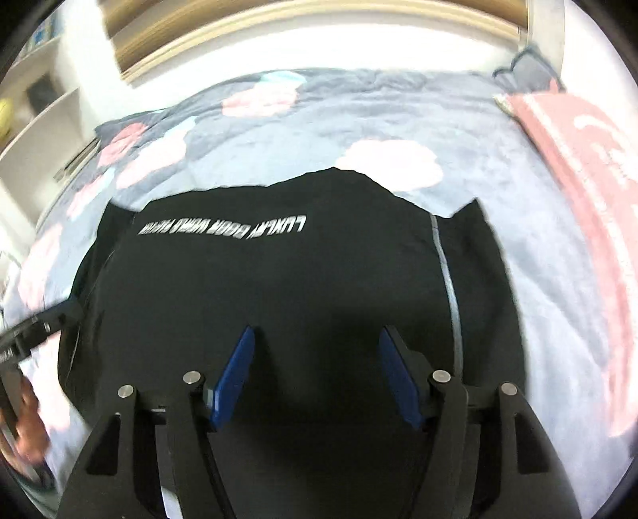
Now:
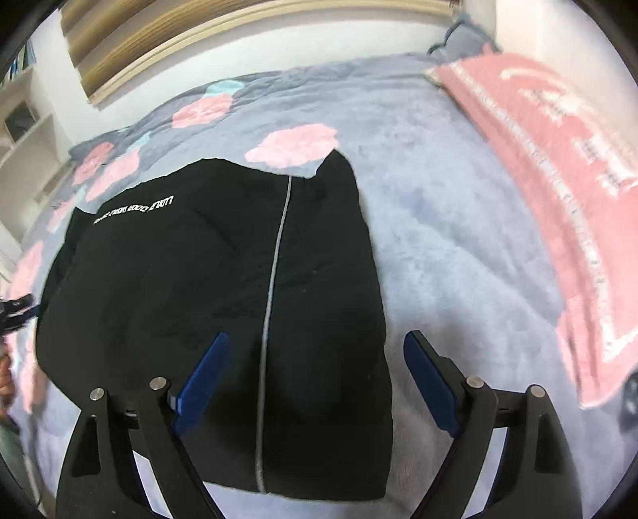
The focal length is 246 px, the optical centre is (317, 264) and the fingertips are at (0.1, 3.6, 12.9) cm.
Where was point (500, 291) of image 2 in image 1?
[577, 344]
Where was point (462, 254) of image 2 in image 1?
[556, 312]
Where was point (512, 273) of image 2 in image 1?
[584, 327]
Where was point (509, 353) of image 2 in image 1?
[578, 395]
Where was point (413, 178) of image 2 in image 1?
[514, 225]
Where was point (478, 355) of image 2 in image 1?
[561, 399]
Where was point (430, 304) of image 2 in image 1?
[536, 355]
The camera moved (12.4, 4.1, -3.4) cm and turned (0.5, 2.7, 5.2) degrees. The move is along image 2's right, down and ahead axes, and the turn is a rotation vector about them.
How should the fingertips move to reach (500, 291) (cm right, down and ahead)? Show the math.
In image 1: (577, 344)
Lens distortion: too large to triangulate
Depth ≈ 19.7 cm
Right of the camera ≈ 18.6 cm
Down from the camera ≈ 2.7 cm
From the fingertips = (right, down, depth) - fingertips = (18.6, 2.7, 19.7) - (0.1, 3.6, 12.9) = (18.5, -0.9, 6.8) cm
If I closed now, would that point be between the fingertips? no
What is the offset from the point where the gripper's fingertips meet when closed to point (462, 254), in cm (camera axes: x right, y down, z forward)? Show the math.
In image 1: (556, 312)
Lens distortion: too large to triangulate
Depth ≈ 22.7 cm
Right of the camera ≈ 15.3 cm
Down from the camera ≈ -1.0 cm
From the fingertips = (right, down, depth) - fingertips = (15.3, -1.0, 22.7) - (0.1, 3.6, 12.9) = (15.2, -4.6, 9.8) cm
If I closed now, would that point be between the fingertips? no
